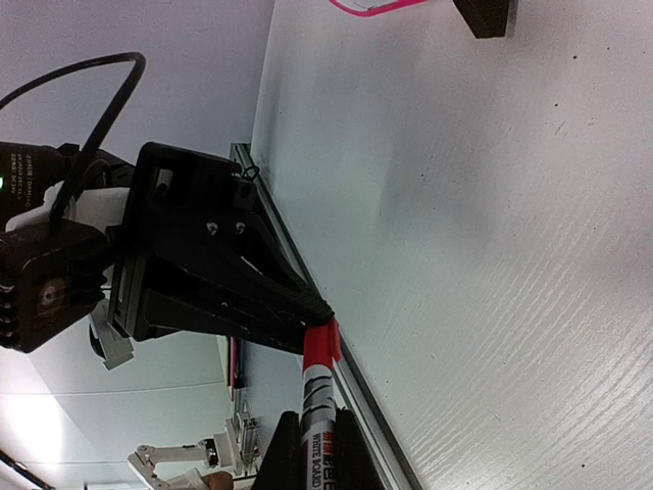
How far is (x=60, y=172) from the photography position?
16.0 cm

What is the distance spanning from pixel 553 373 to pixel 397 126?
0.19m

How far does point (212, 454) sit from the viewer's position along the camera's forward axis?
0.89 m

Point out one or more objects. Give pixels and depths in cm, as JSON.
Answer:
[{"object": "white barrel", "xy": [316, 393], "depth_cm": 9.9}]

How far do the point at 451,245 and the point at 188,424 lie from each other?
7.022 ft

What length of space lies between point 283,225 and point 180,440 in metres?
2.12

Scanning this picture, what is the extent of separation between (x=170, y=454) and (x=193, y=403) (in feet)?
3.25

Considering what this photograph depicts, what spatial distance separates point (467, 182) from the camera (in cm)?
18.2

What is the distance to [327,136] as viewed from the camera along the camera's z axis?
1.128 ft

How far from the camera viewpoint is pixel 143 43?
1.572ft

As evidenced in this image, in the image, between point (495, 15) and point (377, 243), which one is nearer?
point (495, 15)

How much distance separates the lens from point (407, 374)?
239mm

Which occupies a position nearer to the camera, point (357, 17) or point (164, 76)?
point (357, 17)

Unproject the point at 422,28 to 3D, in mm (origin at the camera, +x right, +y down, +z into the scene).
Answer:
(69, -145, 197)

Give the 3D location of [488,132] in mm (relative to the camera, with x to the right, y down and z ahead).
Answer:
(89, -59, 164)

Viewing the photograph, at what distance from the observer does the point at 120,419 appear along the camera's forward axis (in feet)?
5.34

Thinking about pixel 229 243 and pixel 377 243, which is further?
pixel 377 243

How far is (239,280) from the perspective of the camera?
139 millimetres
